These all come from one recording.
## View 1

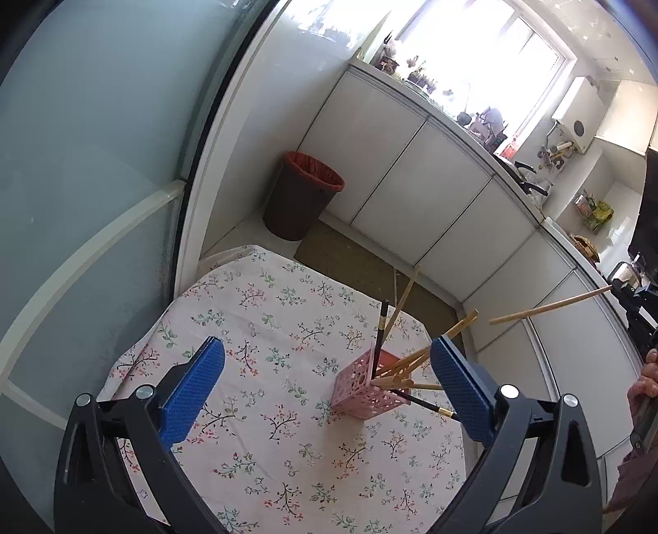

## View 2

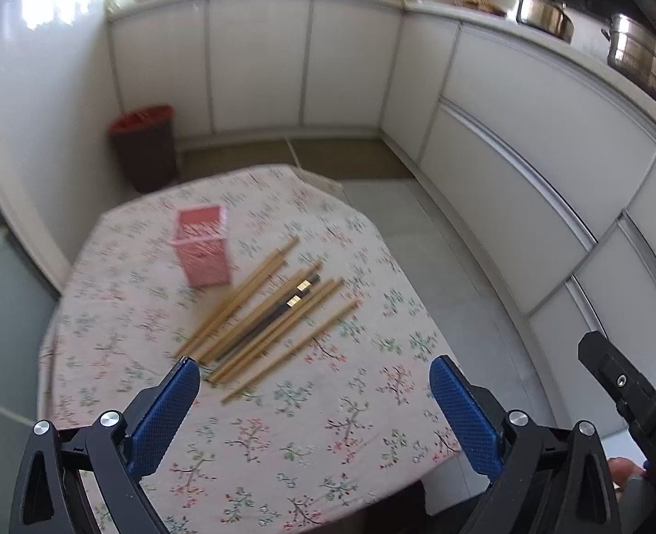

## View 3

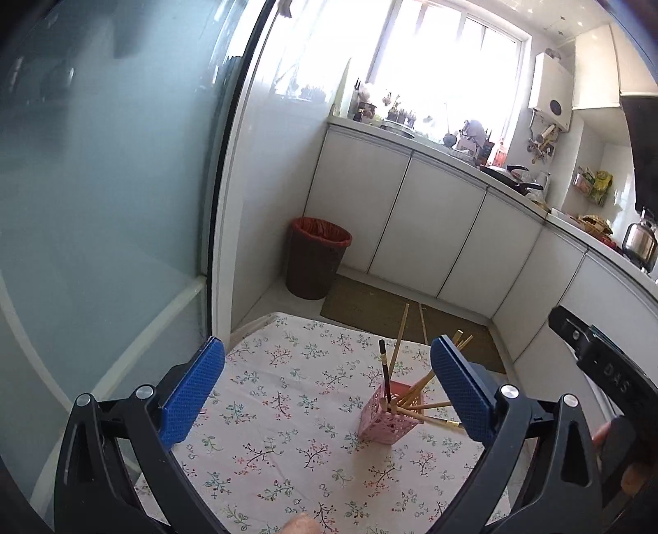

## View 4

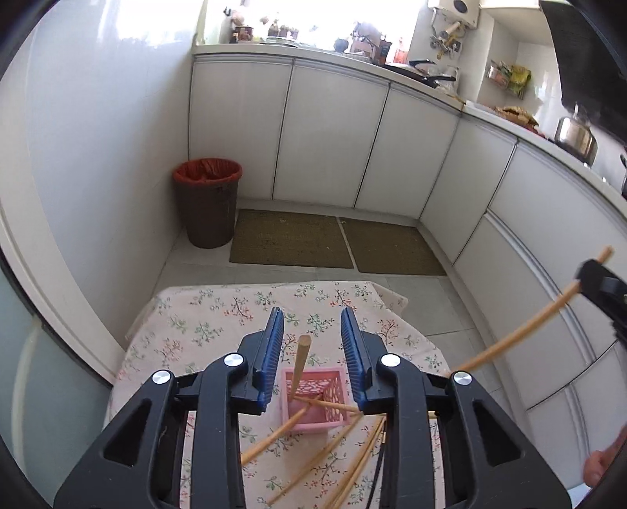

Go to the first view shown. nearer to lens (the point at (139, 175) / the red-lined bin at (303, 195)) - The point at (139, 175).
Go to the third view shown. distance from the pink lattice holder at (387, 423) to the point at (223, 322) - 13.3 in.
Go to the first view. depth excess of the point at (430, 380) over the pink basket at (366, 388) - 8.0 in.
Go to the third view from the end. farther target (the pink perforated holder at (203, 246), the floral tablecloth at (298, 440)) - The pink perforated holder.
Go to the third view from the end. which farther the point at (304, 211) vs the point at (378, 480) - The point at (304, 211).
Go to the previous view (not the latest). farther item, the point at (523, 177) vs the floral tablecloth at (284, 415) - The point at (523, 177).
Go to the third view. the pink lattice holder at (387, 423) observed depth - 13.3 in.
